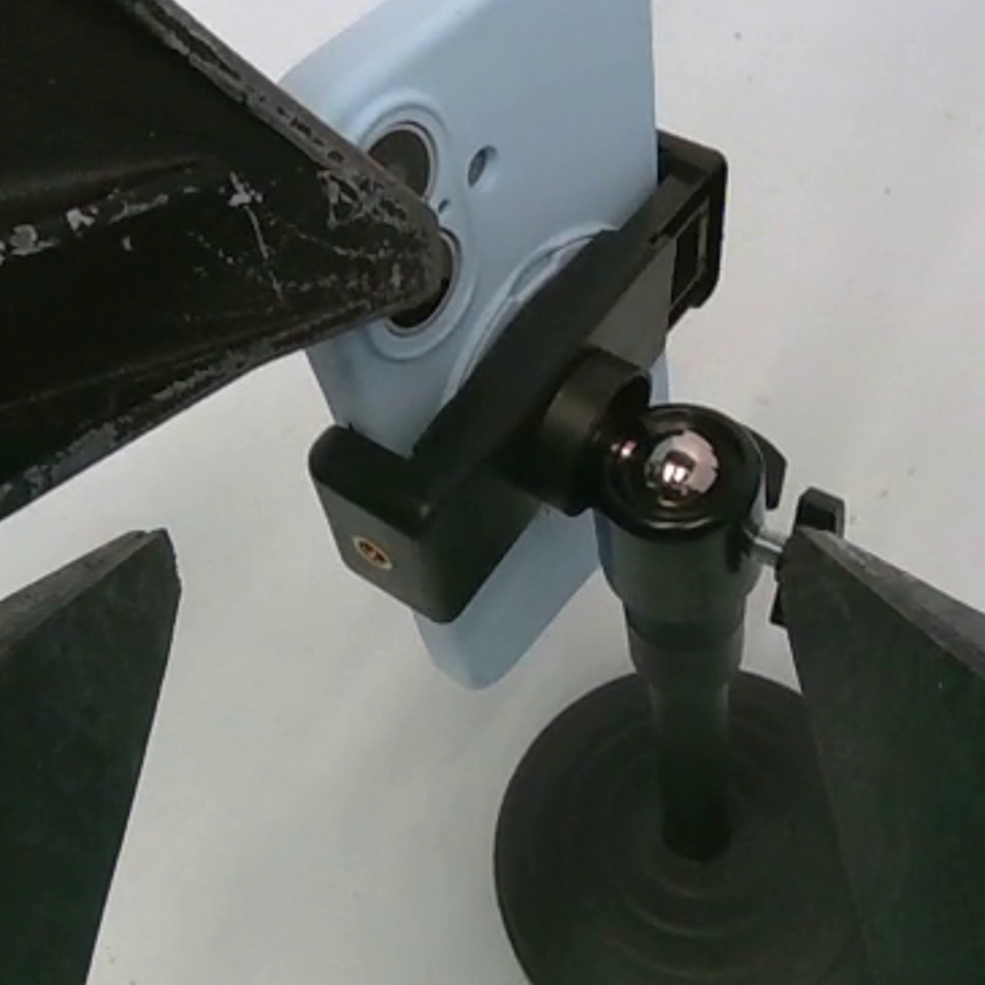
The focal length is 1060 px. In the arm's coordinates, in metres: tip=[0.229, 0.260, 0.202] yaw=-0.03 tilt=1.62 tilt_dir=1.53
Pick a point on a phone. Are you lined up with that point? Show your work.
Phone: at (499, 85)
Where the gripper would land if lowered vertically: (614, 943)
Error right in the picture ≈ 0.013 m (as if seen from straight overhead; perspective puts the point's pixel left of the landing spot)
Error up in the picture ≈ 0.045 m
Picture right, in the arm's axes = (cos(yaw), sin(yaw)) = (cos(-0.03), sin(-0.03)) = (1.000, -0.030)
Picture up, in the arm's axes = (-sin(yaw), cos(yaw)) = (0.030, 1.000)
Move = error right × picture right + error up × picture up = 0.013 × (1.000, -0.030) + 0.045 × (0.030, 1.000) = (0.014, 0.045) m
Goal = tip + move = (0.229, 0.260) + (0.014, 0.045) = (0.243, 0.305) m
Distance to move = √(0.014² + 0.045²) = 0.047 m
Lined up (within 0.02 m)? 0.047 ≥ 0.02, so no
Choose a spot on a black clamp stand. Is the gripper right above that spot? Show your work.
Black clamp stand: at (677, 910)
Where the gripper would land if lowered vertically: (614, 943)
Error right in the picture ≈ 0.018 m
Error up in the picture ≈ 0.008 m
Picture right, in the arm's axes = (cos(yaw), sin(yaw)) = (cos(-0.03), sin(-0.03)) = (1.000, -0.030)
Picture up, in the arm's axes = (-sin(yaw), cos(yaw)) = (0.030, 1.000)
Move = error right × picture right + error up × picture up = 0.018 × (1.000, -0.030) + 0.008 × (0.030, 1.000) = (0.018, 0.007) m
Goal = tip + move = (0.229, 0.260) + (0.018, 0.007) = (0.247, 0.267) m
Distance to move = √(0.018² + 0.007²) = 0.019 m
Lined up (within 0.02 m)? 0.019 < 0.02, so yes
